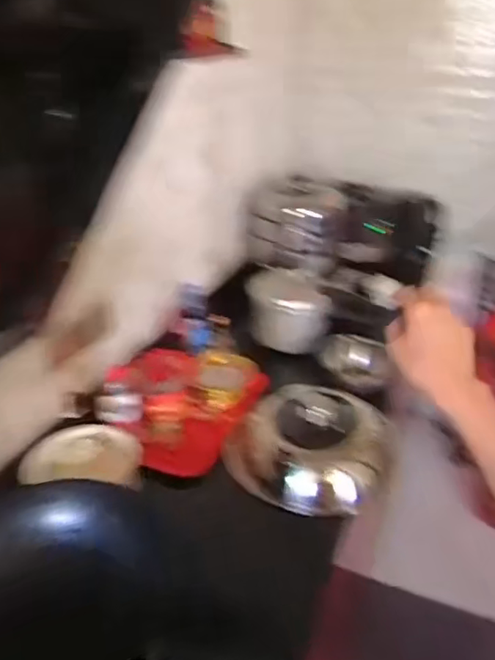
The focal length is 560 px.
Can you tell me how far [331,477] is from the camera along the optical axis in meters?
1.22

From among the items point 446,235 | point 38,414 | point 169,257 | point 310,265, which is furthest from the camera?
point 446,235

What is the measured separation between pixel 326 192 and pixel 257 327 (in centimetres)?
58.3

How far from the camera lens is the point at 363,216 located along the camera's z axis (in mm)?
1974

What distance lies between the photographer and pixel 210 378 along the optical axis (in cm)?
139.1

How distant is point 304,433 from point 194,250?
620 mm

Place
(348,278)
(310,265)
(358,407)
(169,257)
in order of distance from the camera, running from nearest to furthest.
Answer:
(358,407), (169,257), (310,265), (348,278)

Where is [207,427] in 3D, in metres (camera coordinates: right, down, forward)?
(-0.083, 0.204, 1.316)

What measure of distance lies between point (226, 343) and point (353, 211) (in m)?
0.85

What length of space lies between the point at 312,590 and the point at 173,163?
38.46 inches

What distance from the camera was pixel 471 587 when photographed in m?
1.64

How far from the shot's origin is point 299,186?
1.86 metres

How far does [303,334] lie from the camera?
153.9 centimetres

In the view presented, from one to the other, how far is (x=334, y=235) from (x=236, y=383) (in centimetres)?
79.9

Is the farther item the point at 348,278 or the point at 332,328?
the point at 348,278

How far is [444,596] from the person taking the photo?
1.74m

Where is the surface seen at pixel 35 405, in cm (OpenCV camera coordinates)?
(-38.7, 12.9, 113.0)

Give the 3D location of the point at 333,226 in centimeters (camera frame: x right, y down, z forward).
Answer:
(30.9, -37.5, 196.8)

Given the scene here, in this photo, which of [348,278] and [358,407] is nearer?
[358,407]

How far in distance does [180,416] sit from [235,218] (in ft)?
2.31

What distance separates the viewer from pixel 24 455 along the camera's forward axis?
1079 mm

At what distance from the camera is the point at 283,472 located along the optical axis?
1204 mm

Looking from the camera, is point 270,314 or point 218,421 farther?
point 270,314
